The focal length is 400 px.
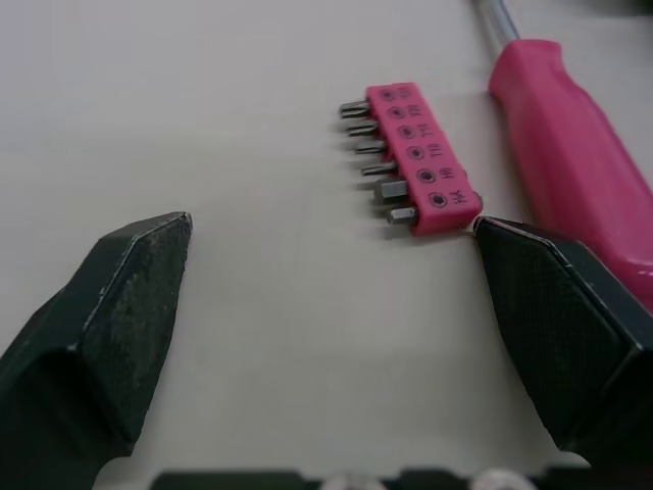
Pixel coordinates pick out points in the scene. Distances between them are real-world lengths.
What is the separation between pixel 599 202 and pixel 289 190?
2.89 inches

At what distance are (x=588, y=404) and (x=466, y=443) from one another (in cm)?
2.5

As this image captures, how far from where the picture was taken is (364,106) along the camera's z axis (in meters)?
0.12

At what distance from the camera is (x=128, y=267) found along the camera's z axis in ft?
0.21

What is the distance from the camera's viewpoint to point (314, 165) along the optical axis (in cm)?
11.4

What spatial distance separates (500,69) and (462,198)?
0.05 meters

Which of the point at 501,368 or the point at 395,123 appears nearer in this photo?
the point at 501,368

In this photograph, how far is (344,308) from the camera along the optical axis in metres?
0.09

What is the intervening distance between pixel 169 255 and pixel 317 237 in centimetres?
3.6

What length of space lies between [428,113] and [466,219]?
3.5 cm

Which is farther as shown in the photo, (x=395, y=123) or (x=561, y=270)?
(x=395, y=123)

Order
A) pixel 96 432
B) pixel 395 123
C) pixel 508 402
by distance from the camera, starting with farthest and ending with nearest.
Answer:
pixel 395 123, pixel 508 402, pixel 96 432

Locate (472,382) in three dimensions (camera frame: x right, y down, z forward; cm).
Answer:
(3.1, 3.0, 8.4)

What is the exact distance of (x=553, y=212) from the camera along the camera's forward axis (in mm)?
95

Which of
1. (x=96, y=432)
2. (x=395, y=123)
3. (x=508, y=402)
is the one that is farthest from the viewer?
(x=395, y=123)

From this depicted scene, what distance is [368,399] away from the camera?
0.272 ft

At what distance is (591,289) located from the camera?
6.1 cm

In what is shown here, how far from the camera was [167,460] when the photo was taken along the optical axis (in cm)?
7.5

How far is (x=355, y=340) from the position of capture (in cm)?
9.0

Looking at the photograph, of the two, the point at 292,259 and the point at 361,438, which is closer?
the point at 361,438

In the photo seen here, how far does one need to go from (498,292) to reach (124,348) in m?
0.08

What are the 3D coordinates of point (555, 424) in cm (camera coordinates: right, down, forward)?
(3.9, 3.1, 6.7)

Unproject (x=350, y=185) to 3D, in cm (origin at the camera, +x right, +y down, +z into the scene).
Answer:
(0.6, -1.6, 11.1)
